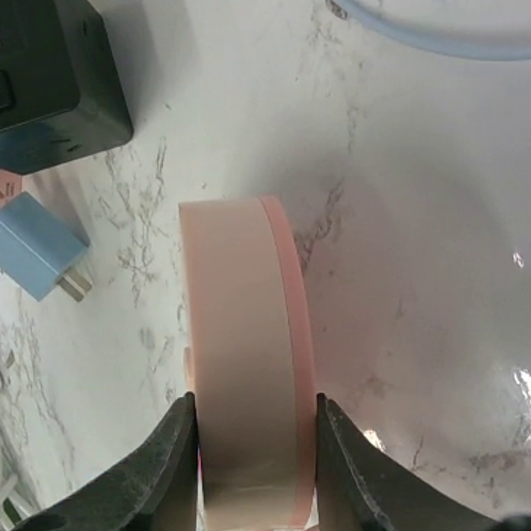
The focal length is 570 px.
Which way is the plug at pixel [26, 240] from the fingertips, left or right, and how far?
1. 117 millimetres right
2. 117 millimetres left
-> 2. 117 millimetres left
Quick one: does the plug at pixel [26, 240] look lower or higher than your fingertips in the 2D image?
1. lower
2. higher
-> 2. higher
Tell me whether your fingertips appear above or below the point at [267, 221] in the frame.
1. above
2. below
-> 2. below
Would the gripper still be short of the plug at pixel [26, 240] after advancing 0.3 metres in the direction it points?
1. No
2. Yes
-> 1. No
